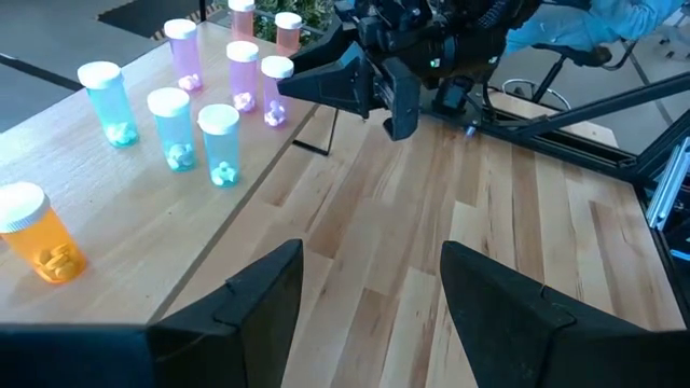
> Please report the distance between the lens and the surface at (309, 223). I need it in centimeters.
Estimated at 45.3 cm.
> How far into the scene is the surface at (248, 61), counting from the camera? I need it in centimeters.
Close to 30.8 cm.
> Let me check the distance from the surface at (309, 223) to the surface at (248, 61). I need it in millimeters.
My estimate is 215 mm.
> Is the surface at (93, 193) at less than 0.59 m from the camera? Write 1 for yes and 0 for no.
1
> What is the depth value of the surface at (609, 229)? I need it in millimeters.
The depth is 547 mm.
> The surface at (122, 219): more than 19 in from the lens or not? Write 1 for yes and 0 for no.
0
